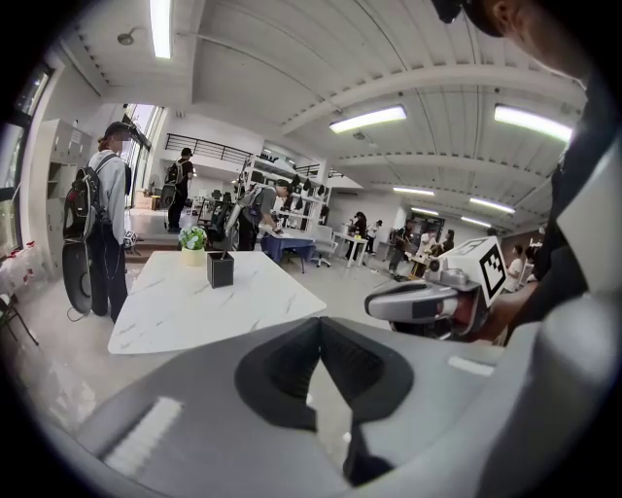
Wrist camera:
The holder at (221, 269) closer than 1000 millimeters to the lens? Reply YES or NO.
YES
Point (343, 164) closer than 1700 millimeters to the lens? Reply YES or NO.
NO
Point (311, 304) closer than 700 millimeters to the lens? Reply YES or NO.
YES
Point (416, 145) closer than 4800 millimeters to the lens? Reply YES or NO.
YES
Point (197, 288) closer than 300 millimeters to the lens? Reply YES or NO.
NO
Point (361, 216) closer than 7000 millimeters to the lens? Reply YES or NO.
YES
